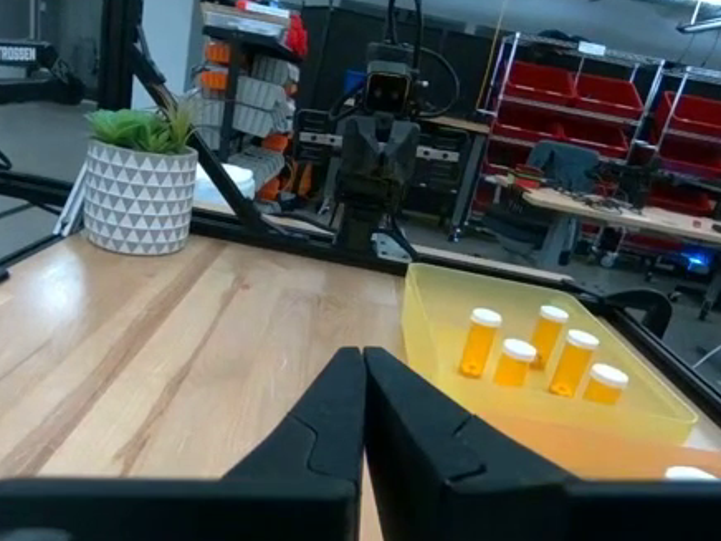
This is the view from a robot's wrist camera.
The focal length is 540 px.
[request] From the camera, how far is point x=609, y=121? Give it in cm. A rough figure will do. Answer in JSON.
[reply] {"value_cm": 398}
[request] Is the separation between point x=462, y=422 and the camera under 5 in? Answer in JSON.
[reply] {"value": true}
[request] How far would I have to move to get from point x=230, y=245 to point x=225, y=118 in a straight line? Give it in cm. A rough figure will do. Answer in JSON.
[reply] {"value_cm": 215}
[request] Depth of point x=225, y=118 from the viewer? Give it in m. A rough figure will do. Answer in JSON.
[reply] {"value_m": 2.69}
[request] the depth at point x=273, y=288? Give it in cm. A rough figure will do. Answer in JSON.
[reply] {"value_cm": 62}
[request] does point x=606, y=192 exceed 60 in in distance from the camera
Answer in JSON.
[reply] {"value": true}
